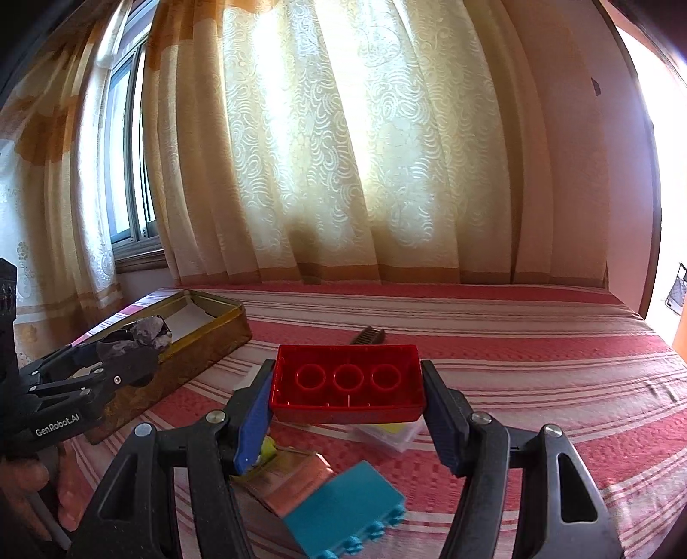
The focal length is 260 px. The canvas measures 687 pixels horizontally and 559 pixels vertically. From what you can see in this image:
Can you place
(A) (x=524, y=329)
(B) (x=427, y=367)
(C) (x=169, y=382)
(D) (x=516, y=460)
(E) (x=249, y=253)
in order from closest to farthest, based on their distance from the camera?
(D) (x=516, y=460) → (B) (x=427, y=367) → (C) (x=169, y=382) → (A) (x=524, y=329) → (E) (x=249, y=253)

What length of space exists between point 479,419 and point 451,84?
0.506 meters

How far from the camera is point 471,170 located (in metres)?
0.383

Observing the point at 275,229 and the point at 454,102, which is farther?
the point at 275,229

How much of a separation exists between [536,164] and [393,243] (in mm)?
307

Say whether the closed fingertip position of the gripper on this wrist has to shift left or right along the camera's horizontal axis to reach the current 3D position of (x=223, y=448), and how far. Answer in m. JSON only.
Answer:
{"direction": "left", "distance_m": 0.033}

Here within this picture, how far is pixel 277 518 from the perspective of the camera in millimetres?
124

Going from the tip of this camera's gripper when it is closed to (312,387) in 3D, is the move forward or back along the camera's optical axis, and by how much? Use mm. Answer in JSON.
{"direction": "back", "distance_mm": 33}

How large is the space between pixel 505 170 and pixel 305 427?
1.524 ft

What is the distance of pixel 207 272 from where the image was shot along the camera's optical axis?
591mm

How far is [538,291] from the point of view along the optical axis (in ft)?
1.296

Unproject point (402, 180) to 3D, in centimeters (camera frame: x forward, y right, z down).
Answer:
(41.0, 9.4, -19.6)

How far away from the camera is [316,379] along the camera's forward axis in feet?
0.337

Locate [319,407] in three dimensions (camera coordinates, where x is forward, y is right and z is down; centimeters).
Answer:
(8.6, -1.0, 3.9)

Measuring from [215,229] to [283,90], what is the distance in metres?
0.340

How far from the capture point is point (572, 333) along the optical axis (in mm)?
266

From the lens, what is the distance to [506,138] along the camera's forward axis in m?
0.324

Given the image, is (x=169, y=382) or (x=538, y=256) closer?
(x=169, y=382)

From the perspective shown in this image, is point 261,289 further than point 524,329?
Yes

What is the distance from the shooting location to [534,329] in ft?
0.967

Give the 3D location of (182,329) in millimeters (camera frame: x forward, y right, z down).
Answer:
(378, -276, 56)

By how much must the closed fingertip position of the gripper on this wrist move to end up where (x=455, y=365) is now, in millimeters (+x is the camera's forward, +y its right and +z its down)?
(129, 115, 37)

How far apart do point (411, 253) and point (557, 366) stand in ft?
1.034

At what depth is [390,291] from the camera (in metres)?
0.469

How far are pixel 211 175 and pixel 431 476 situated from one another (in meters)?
0.608

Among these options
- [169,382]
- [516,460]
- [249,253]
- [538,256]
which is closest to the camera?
[516,460]

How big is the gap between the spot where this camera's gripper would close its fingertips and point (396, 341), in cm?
20.2
